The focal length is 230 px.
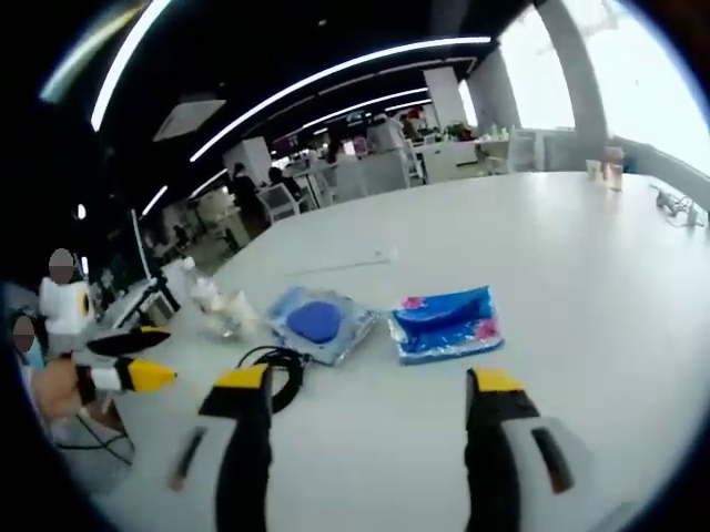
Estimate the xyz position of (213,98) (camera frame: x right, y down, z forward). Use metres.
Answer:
(-2.027, -2.283, 1.956)

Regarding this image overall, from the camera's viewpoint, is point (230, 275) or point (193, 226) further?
point (193, 226)

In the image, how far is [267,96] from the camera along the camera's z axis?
2967 millimetres

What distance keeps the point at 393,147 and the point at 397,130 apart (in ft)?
0.84

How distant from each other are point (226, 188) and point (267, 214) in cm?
269.8

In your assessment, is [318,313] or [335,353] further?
[318,313]

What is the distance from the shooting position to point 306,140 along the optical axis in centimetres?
308.9

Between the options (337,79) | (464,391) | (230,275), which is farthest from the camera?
(337,79)

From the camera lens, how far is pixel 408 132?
436.0 cm

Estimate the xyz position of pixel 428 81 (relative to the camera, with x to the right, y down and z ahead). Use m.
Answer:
(1.400, -4.163, 3.775)

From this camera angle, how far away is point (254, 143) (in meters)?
4.77

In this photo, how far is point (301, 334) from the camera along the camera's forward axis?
34.3 centimetres

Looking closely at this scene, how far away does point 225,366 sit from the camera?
330mm

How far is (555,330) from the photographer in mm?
208

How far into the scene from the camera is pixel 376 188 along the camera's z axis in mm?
1301

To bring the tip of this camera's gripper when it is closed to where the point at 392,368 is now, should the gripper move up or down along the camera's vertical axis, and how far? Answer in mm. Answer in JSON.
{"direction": "down", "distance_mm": 63}

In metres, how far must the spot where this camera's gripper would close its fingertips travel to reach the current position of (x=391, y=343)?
0.17

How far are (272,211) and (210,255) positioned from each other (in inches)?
105.22

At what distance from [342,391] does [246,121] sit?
18.135 ft

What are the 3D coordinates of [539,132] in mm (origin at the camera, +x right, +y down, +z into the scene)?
(1821, -1431, 1600)

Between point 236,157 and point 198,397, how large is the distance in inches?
239.55

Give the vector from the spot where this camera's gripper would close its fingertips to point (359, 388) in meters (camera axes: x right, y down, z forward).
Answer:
(-0.018, 0.083, 0.117)

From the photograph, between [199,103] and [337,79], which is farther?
[337,79]

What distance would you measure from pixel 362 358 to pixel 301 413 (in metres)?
0.11

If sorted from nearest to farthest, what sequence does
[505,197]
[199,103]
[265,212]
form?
[505,197] < [199,103] < [265,212]

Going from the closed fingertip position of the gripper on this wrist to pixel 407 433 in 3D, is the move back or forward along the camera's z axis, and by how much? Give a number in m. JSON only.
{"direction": "forward", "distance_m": 0.053}

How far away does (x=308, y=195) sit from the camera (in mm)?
3380
